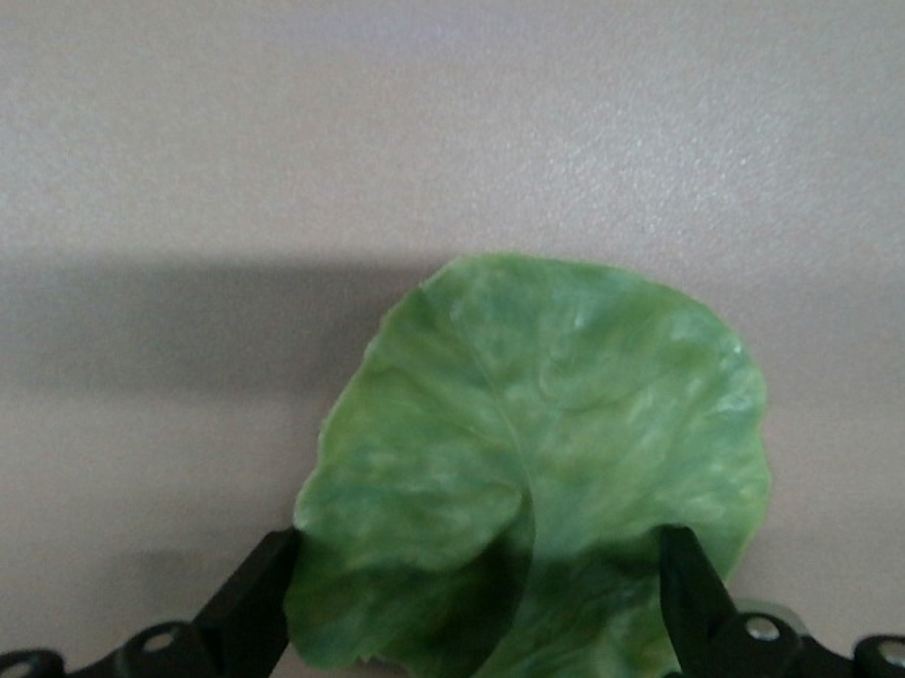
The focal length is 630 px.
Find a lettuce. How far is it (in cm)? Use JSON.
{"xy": [538, 472], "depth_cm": 13.4}
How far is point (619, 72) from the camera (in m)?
0.140
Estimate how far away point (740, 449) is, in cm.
13.9
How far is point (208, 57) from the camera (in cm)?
13.6
